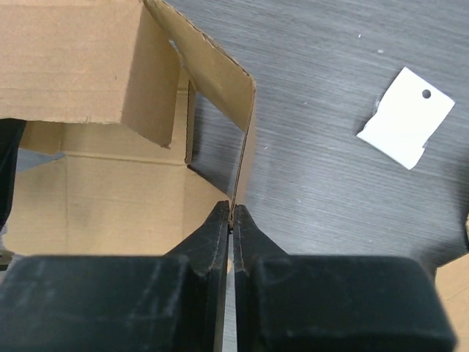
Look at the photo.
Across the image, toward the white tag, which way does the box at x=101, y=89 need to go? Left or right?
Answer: right
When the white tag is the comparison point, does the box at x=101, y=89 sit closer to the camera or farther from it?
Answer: closer
